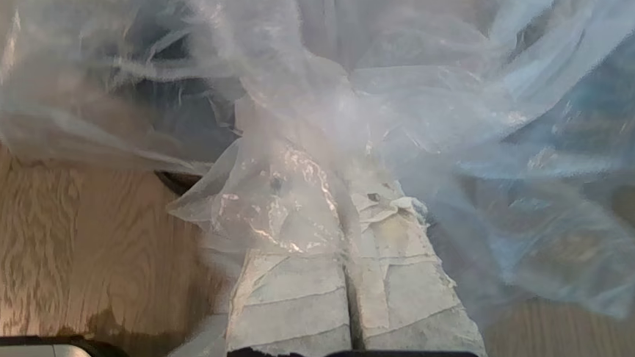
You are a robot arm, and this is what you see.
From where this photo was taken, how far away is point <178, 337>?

I'd estimate 677 mm.

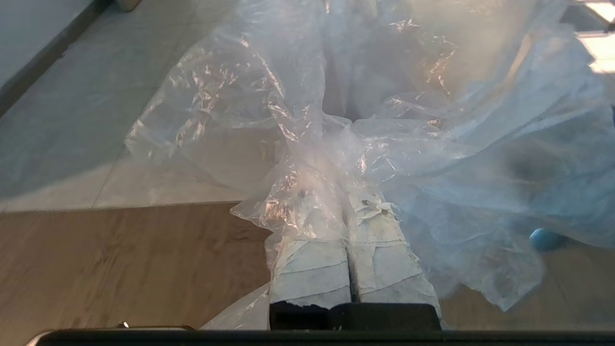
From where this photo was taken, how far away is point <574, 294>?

I'd estimate 708 mm.

